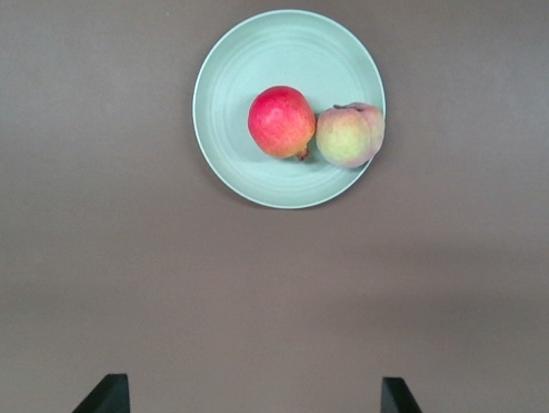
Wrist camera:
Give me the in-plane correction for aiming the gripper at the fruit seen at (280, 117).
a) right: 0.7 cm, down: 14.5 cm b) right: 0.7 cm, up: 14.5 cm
b) right: 0.7 cm, up: 14.5 cm
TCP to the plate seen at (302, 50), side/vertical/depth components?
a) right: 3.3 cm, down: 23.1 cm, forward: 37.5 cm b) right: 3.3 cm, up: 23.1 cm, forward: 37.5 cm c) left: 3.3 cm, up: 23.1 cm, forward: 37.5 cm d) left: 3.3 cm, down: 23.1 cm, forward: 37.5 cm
b) right: 3.3 cm, up: 23.1 cm, forward: 37.5 cm
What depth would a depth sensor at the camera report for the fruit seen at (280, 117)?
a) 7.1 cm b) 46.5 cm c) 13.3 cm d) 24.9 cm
b) 46.5 cm
